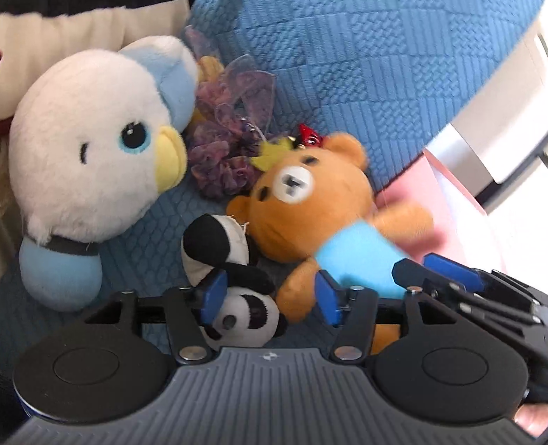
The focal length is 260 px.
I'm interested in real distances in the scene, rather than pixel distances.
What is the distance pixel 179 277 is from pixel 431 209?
295 millimetres

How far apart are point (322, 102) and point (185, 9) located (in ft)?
0.68

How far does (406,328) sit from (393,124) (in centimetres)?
31.2

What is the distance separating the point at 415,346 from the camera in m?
0.06

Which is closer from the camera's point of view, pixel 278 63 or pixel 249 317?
pixel 249 317

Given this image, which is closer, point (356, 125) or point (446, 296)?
point (446, 296)

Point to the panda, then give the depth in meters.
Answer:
(237, 302), 0.149 meters

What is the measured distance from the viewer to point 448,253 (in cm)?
25.3

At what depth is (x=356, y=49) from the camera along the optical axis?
252 mm

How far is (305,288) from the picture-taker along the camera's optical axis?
0.17 meters

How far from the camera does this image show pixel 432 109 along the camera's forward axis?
0.28 m

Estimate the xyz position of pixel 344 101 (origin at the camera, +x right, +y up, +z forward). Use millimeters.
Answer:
(89, 154, 303)

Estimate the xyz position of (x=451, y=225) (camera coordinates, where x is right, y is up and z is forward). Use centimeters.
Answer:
(20.8, -0.3, 26.0)

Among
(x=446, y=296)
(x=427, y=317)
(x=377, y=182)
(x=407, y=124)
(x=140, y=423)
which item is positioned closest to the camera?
(x=140, y=423)

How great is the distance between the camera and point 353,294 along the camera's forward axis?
0.11 metres

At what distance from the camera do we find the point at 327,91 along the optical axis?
29.7 cm

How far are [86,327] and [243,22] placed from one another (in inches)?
12.35

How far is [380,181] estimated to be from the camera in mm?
370
